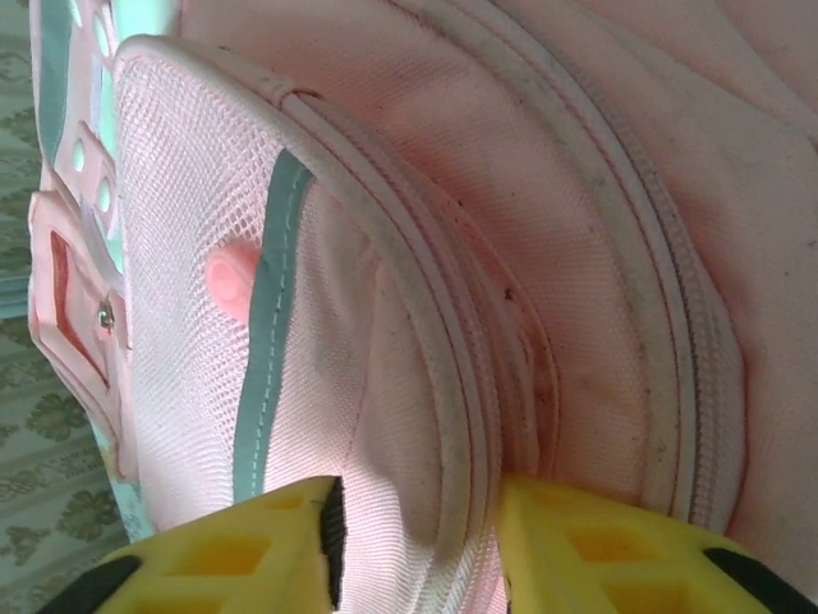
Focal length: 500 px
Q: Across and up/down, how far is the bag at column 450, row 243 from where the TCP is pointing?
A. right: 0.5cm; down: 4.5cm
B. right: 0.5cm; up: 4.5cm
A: B. right: 0.5cm; up: 4.5cm
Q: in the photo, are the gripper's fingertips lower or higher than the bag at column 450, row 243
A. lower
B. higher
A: A. lower
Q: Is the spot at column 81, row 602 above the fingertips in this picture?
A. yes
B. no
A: B. no
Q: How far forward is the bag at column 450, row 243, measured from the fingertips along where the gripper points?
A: 1.2cm
